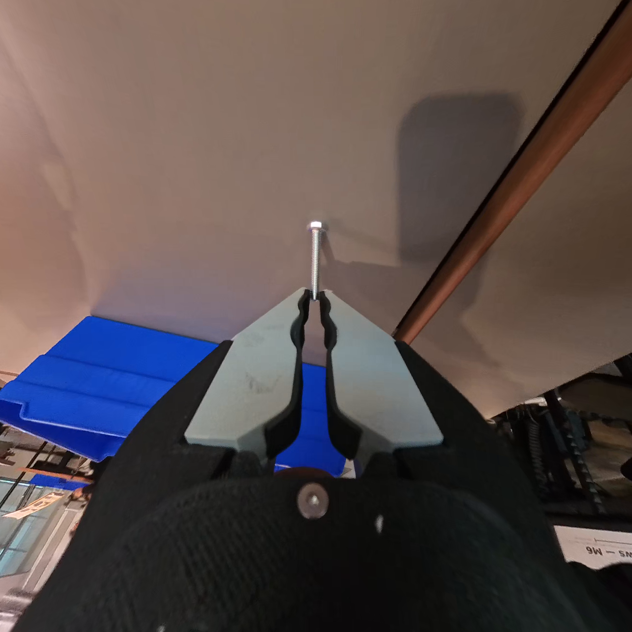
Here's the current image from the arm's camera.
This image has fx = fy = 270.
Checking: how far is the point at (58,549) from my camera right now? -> 4.497 m
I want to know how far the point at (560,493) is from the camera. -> 1.747 m
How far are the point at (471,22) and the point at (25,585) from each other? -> 7.912 m
